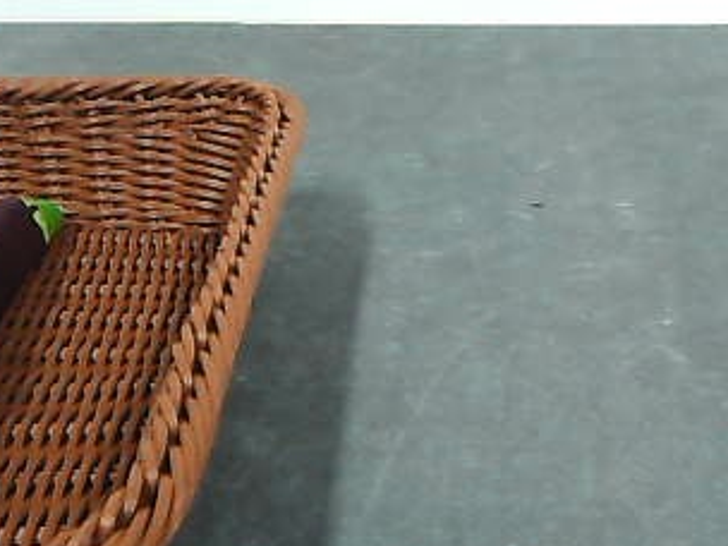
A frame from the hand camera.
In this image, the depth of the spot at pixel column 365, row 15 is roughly 0.730 meters.
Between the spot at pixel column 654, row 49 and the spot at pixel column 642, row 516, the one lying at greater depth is the spot at pixel column 654, row 49.
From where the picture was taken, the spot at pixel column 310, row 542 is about 0.301 meters away.
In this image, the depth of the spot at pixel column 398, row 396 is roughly 0.361 meters.
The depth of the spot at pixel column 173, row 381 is 0.262 meters.
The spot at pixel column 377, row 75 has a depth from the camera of 0.648 meters.
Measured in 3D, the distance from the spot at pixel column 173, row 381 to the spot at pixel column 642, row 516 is 0.138 meters.
